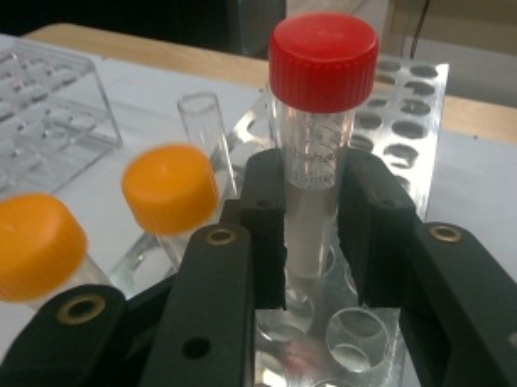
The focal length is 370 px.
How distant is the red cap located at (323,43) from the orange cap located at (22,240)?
69 millimeters
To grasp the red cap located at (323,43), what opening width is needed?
19 millimeters
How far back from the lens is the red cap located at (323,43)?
64 millimeters
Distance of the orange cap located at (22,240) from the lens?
72 millimeters
